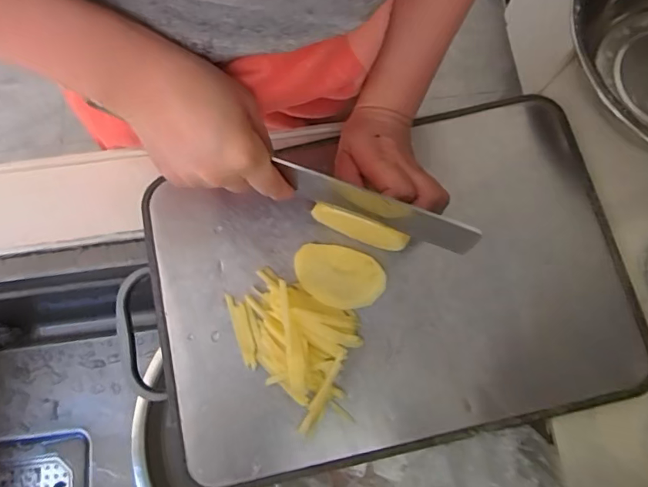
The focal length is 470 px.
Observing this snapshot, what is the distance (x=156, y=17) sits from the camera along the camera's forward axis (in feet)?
0.987

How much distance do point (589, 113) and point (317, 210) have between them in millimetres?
310

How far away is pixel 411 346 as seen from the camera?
1.402ft

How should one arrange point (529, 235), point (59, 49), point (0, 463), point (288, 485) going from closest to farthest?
point (59, 49)
point (288, 485)
point (529, 235)
point (0, 463)

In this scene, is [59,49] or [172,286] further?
[172,286]

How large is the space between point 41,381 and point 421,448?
0.521 m

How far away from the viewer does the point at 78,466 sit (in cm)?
62.0

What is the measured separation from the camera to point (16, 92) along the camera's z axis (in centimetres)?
135.1

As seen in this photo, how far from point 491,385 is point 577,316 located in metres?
0.102

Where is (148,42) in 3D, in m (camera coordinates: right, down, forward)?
(-0.109, -0.124, 0.292)

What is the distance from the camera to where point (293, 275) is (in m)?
0.437

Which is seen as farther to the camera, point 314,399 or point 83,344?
point 83,344

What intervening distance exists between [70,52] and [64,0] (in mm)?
29

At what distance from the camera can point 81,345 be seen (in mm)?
647

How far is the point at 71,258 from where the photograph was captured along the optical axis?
0.484 meters

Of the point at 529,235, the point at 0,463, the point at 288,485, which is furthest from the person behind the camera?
the point at 0,463

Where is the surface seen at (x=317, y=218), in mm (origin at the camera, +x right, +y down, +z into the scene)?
(-6, -23, 428)

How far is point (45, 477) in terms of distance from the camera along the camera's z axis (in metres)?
0.619

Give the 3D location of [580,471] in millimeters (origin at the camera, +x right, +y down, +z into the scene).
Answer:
(217, 193, 399)

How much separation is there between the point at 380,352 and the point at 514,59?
3.657 feet

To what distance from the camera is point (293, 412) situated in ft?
1.342

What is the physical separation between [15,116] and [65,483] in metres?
1.188

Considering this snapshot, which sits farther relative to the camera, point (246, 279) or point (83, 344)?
point (83, 344)
